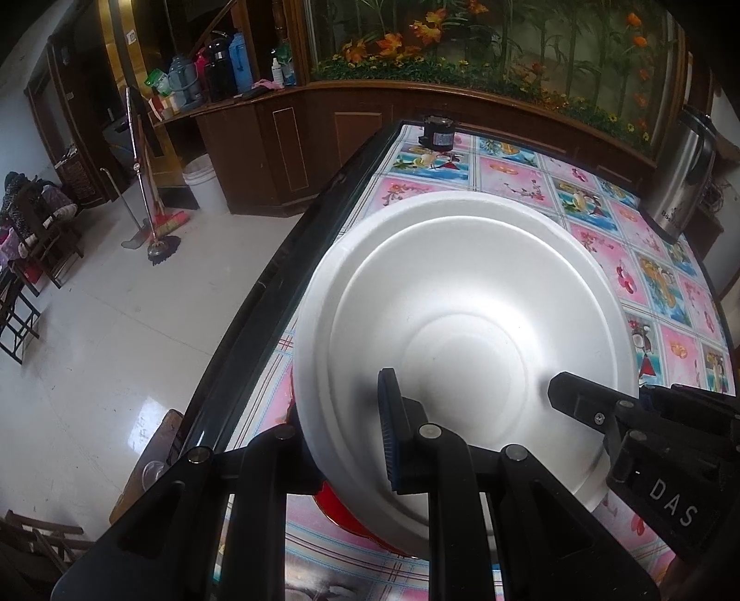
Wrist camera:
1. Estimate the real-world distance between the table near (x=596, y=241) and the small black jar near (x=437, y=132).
Roughly 12.4 inches
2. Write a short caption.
A black gripper at a white bowl over a colorfully covered table.
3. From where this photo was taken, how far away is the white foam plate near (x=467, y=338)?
Roughly 5.5 inches
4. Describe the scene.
A black gripper is at a white bowl above a table with a colorful patterned cover. A small dark jar and a silver kettle or flask also stand on the table. Behind it are wooden cabinetry, a panel decorated with plants and orange flowers, and cleaning tools on a pale shiny floor.
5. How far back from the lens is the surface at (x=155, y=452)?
Roughly 15.2 inches
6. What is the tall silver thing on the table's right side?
It looks like a metal kettle or flask with a dark handle.
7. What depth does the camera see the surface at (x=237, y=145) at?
Roughly 47.5 inches
